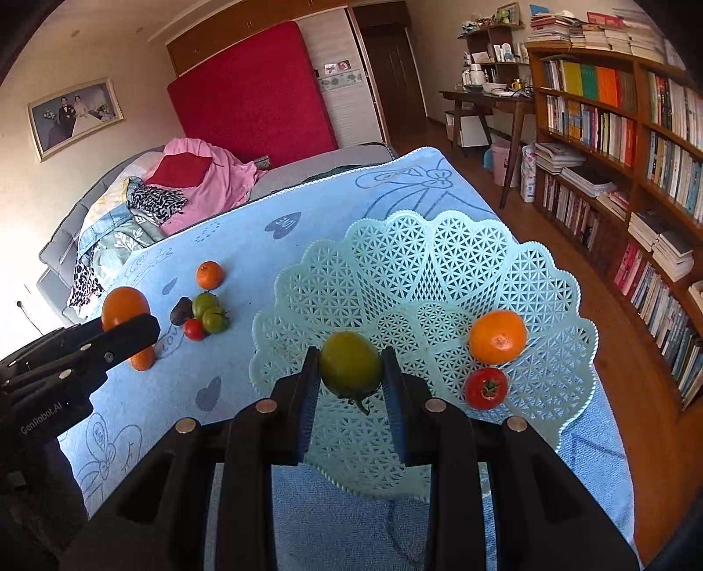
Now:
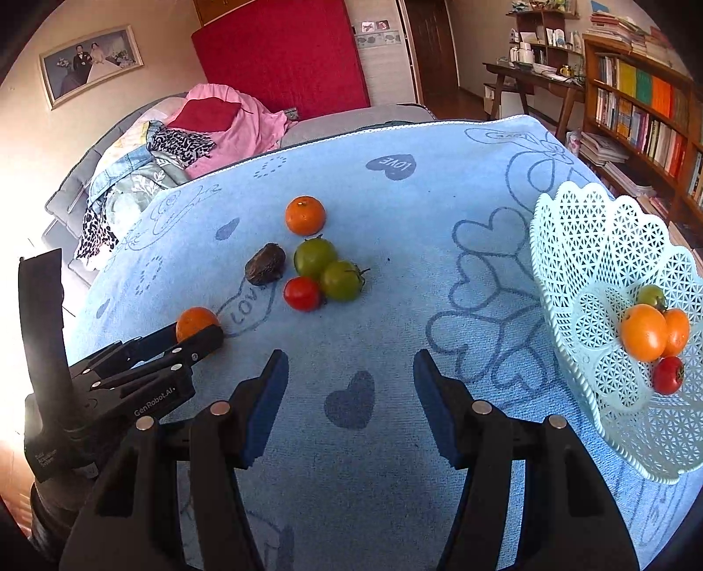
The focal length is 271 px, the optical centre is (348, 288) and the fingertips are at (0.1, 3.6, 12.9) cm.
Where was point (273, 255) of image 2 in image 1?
[185, 305]
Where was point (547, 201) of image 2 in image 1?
[333, 242]
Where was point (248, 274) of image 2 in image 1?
[172, 318]
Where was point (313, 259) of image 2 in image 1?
[199, 307]
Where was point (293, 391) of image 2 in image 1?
[182, 389]
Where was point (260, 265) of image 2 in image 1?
[178, 312]
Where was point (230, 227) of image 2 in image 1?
[171, 285]
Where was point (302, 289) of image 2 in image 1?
[191, 327]
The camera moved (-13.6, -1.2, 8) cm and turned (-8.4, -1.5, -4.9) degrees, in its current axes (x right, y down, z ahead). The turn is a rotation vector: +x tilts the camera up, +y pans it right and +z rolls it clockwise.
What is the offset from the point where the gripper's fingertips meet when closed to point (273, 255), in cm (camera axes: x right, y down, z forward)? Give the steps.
Match in image 1: (185, 305)
Lens distortion: too large to triangulate
Depth ≈ 21.7 cm
Right of the camera ≈ -6.2 cm
Down from the camera ≈ -2.7 cm
From the fingertips = (right, down, depth) - fingertips = (-6.2, -2.7, 21.7) - (0.1, 3.6, 12.9) = (-6.3, -6.3, 8.8) cm
Between the fingers? no
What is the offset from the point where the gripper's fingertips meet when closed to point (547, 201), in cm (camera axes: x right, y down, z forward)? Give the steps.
Match in image 1: (333, 242)
Lens distortion: too large to triangulate
Depth ≈ 13.3 cm
Right of the camera ≈ 12.9 cm
Down from the camera ≈ -5.6 cm
From the fingertips = (right, down, depth) - fingertips = (12.9, -5.6, 13.3) - (0.1, 3.6, 12.9) = (12.8, -9.2, 0.4) cm
Between the fingers? no
